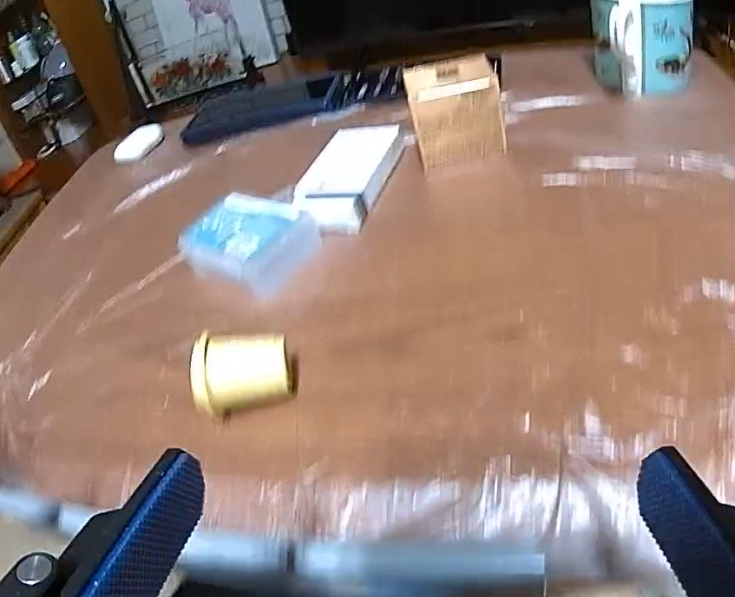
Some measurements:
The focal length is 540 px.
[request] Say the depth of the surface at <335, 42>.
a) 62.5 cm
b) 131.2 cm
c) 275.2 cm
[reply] b)
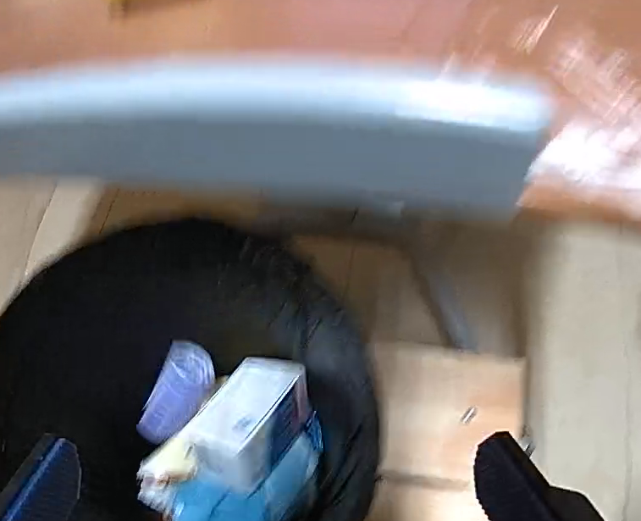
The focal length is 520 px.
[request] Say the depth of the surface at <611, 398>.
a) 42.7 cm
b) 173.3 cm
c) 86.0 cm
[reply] c)
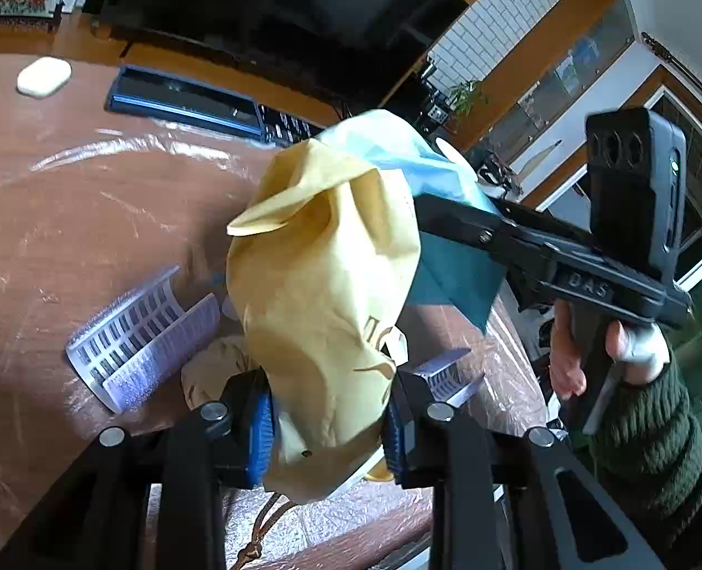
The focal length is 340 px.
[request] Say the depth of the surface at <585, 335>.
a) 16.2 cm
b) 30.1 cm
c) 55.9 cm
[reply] a)
